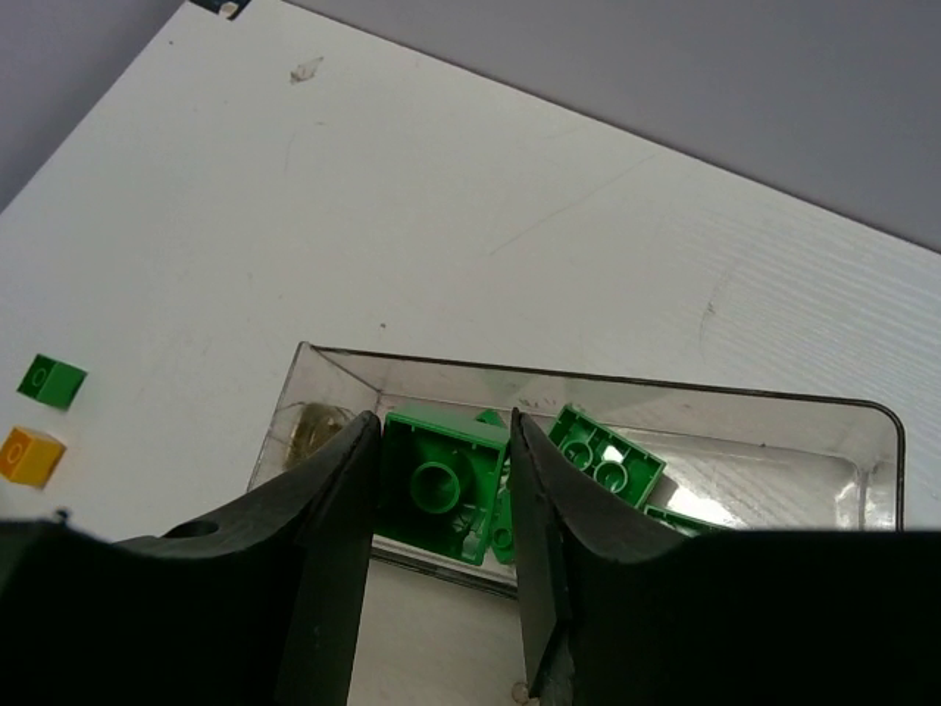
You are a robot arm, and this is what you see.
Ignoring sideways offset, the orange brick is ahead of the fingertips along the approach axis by 112 mm.
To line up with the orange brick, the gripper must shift left.
